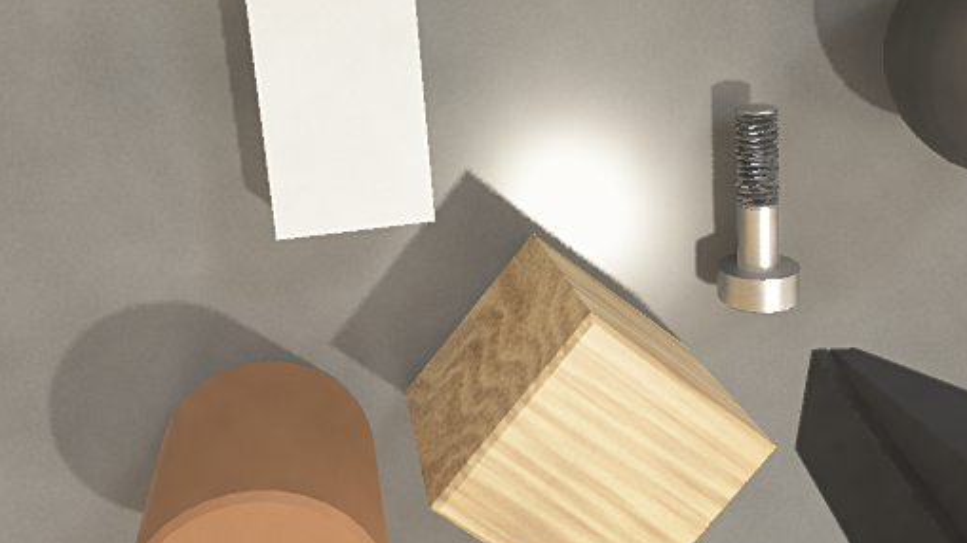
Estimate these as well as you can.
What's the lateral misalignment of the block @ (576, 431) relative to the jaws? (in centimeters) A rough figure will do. right by 5
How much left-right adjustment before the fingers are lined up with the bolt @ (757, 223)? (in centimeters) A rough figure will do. right by 9
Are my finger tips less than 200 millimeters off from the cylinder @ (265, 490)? Yes.
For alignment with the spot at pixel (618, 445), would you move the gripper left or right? right
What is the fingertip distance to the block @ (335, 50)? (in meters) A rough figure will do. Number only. 0.11
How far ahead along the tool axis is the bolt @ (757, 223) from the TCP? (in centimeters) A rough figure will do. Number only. 12
